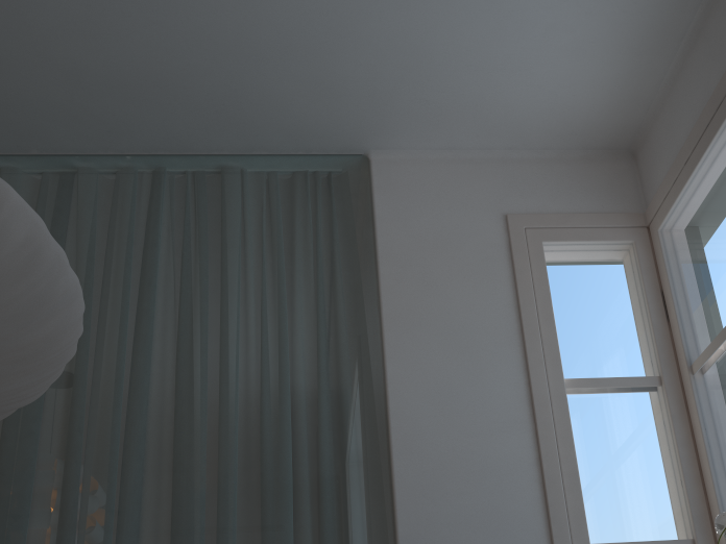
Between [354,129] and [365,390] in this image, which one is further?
[354,129]

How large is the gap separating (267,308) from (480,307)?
0.68m

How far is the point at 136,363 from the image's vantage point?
2.82 metres

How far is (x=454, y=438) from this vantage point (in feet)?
8.99

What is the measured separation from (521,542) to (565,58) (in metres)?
1.48

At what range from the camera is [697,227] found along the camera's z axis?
1369 inches

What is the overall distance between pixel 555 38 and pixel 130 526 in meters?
1.90

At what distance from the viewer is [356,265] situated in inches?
120

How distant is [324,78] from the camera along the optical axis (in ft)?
9.67

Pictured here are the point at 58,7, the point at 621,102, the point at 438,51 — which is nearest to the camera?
the point at 58,7

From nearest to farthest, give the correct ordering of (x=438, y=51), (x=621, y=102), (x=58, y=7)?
(x=58, y=7), (x=438, y=51), (x=621, y=102)

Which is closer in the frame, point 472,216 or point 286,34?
point 286,34

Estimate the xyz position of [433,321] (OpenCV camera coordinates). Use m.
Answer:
(0.23, 0.16, 2.94)

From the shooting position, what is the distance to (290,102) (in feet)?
9.95

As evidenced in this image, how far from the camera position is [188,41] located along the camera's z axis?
2.79 m

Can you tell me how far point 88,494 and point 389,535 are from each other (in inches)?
34.0

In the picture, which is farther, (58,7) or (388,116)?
(388,116)

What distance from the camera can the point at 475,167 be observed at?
10.7ft

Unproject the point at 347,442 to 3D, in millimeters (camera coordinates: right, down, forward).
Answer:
(-46, 507, 2717)

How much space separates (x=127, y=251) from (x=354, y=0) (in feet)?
3.48

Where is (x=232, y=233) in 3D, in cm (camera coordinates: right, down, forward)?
(-43, -12, 307)

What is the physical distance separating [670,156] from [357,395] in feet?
4.20

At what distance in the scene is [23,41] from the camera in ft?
9.07
